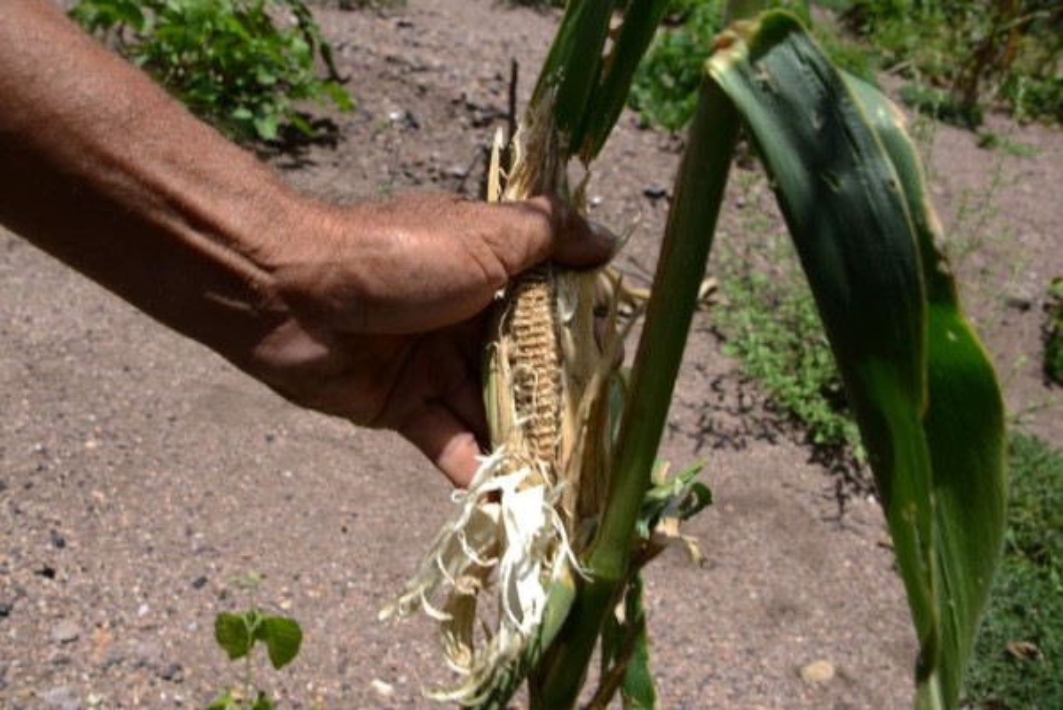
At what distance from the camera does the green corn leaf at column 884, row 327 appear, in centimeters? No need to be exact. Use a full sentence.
From where the picture was taken, the green corn leaf at column 884, row 327 is about 78 cm away.
